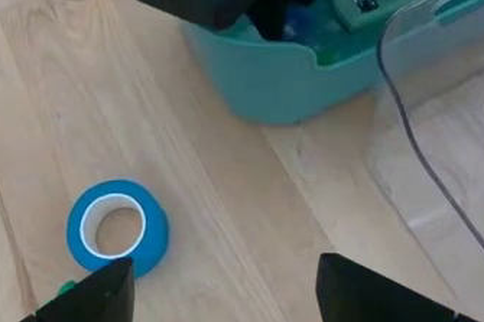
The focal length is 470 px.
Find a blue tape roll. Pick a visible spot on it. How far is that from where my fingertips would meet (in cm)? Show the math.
Where the fingertips would meet: at (224, 274), depth ≈ 10.9 cm
Blue tape roll: at (114, 195), depth ≈ 30.1 cm
Ahead = object depth − fingertip depth = 30.1 − 10.9 = 19.2 cm
Right of the fingertips ≈ -5.2 cm
Down from the fingertips ≈ -1.8 cm
Total distance = √(ahead² + right² + down²) = √(19.2² + (-5.2)² + (-1.8)²) = 20.0 cm
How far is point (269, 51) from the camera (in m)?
0.21
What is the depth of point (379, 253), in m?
0.28
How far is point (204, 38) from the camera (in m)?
0.22
